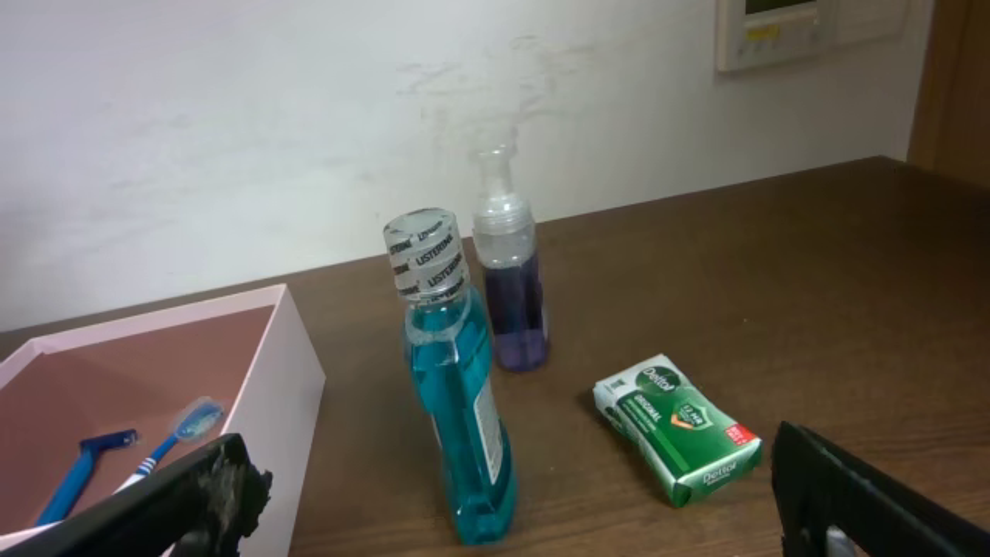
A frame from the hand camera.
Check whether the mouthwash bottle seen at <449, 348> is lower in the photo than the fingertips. no
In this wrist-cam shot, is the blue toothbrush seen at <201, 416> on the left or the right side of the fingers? left
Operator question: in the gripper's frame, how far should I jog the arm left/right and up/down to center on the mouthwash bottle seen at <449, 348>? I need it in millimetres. left 18 millimetres; down 44 millimetres
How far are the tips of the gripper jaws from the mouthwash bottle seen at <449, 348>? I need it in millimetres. about 118 millimetres
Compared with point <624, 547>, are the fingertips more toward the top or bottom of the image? top
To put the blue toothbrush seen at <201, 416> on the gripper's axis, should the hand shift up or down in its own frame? down
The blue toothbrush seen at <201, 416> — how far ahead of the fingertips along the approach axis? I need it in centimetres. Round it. about 24 centimetres
